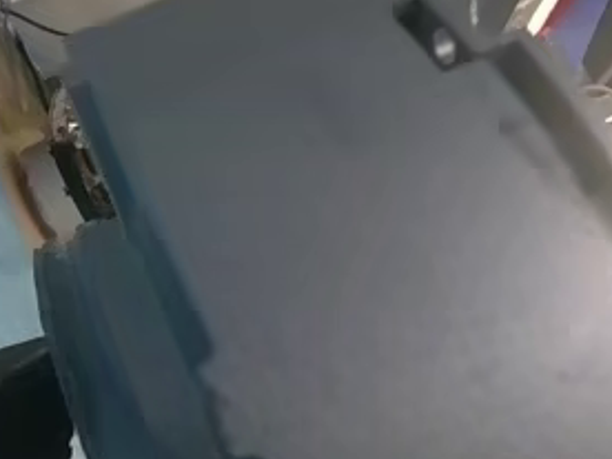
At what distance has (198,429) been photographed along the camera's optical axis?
6.6 centimetres

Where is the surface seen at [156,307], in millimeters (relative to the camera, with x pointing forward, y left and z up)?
(71, 12, -6)

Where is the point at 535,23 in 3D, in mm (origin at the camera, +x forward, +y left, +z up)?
(683, -175, 157)

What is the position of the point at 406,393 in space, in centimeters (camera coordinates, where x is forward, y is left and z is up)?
(6.0, -0.7, -1.1)

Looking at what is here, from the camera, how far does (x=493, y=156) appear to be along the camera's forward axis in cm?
6.8

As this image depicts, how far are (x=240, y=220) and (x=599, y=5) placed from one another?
2.337 feet

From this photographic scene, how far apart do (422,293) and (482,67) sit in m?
0.021

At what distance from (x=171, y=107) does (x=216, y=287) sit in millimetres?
16

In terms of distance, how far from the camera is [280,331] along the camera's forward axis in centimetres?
5.9

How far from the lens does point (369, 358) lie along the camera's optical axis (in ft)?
0.197

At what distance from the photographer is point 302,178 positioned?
0.212 feet

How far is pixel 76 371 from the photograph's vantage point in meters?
0.074

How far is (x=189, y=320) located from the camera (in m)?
0.059

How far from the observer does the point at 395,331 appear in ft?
0.201

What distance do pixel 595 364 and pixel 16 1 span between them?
89.6 centimetres

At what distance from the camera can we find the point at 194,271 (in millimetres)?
60
